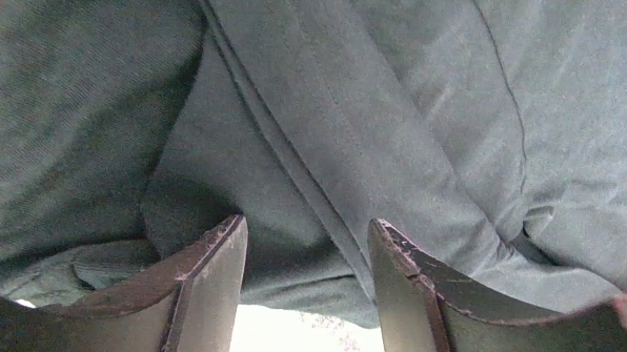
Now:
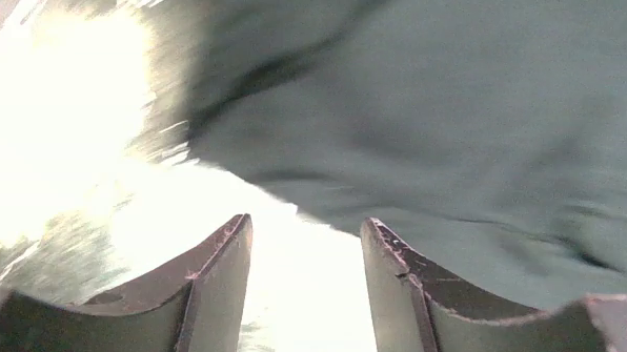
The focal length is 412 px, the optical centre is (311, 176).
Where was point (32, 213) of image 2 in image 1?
out of view
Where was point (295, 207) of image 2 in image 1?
hidden
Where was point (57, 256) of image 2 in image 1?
out of view
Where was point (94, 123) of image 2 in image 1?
out of view
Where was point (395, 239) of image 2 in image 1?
on the gripper
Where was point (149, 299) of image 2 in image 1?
on the gripper
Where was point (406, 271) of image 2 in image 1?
on the gripper
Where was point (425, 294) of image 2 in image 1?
on the gripper
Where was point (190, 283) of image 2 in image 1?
on the gripper
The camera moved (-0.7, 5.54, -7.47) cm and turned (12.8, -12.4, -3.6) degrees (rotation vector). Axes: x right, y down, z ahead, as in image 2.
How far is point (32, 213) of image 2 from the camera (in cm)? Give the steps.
In image 1: out of view, so can't triangulate
Estimated depth ≈ 19.5 cm
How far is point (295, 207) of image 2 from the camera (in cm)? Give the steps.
In image 1: hidden, so can't triangulate
Estimated depth ≈ 23.2 cm
